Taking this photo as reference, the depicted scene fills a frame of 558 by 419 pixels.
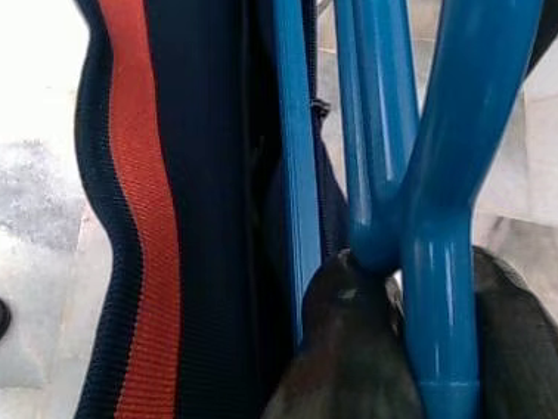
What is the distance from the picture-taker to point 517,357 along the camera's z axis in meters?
0.061

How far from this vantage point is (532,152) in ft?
3.263

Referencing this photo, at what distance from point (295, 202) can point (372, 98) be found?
0.129 ft

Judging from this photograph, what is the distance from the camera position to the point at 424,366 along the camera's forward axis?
6.3cm

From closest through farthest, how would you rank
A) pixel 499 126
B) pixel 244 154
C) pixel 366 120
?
1. pixel 499 126
2. pixel 366 120
3. pixel 244 154

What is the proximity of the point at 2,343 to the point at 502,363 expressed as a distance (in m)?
0.819

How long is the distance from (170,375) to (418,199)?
50 millimetres

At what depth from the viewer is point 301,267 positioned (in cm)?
12.1

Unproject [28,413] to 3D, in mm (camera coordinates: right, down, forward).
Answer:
(-300, 246, 747)

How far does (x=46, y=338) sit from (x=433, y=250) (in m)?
0.799

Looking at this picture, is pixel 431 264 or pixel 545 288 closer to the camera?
pixel 431 264

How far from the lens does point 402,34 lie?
97mm

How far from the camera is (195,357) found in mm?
98

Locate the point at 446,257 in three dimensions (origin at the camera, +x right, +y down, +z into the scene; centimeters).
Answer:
(1.9, 0.5, 6.7)

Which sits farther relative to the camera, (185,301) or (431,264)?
(185,301)

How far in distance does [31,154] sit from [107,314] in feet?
2.826

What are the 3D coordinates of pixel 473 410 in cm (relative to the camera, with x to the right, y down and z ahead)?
(2.0, 2.1, 6.2)

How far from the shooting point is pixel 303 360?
0.065 m

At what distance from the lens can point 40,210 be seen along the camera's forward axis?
854mm

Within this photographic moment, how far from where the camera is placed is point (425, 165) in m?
0.063

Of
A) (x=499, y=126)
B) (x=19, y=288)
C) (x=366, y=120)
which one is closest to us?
(x=499, y=126)

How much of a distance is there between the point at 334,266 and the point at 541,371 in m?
0.032

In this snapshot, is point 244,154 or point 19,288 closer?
point 244,154
